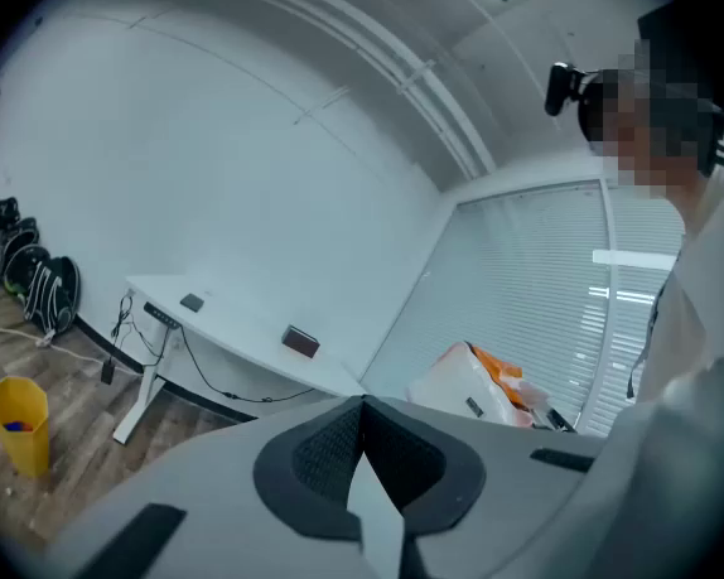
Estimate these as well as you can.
Question: What's the depth to the surface at x=352, y=266? A rough figure will do. Tell me briefly.
Answer: Looks like 1337 mm.

Question: Checking: how far is the surface at x=252, y=414 from my camera right now? A rough figure will do. Tell me briefly.
Answer: Looks like 1046 mm.

Question: Depth check: which is nearer the camera, the surface at x=365, y=167 or the surface at x=424, y=319? Tell me briefly.
Answer: The surface at x=424, y=319 is closer.

Question: In three-dimensional space, how far apart are the surface at x=365, y=167 and the surface at x=216, y=278? A rough figure will do. Tell me briefly.
Answer: That's roughly 1271 mm.

Question: At what distance from the camera does the surface at x=333, y=149 appear? A rough figure will do. Tell me briefly.
Answer: The surface at x=333, y=149 sits about 1181 mm away.

Question: Measure the straight-line distance from the surface at x=424, y=319 to the surface at x=310, y=226. A rough figure will do. Tell me briefly.
Answer: My estimate is 914 mm.

